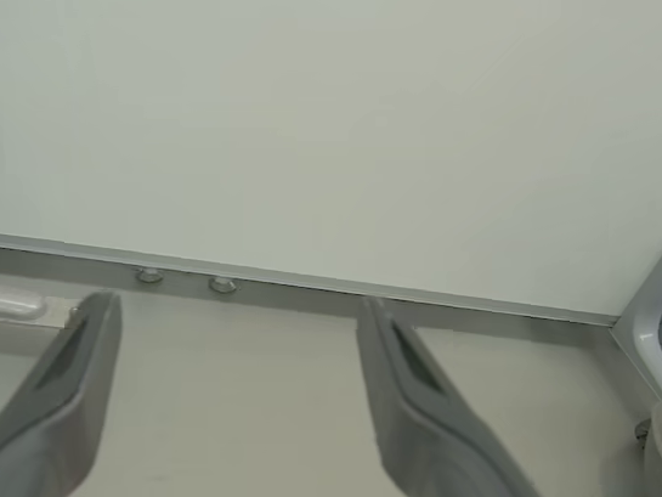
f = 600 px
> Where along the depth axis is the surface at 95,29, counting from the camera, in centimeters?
56.8
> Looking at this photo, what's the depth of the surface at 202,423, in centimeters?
58.5
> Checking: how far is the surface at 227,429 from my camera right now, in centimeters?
58.8
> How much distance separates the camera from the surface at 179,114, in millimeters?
631
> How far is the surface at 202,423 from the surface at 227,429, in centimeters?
2.7
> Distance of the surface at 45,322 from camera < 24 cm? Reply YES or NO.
NO
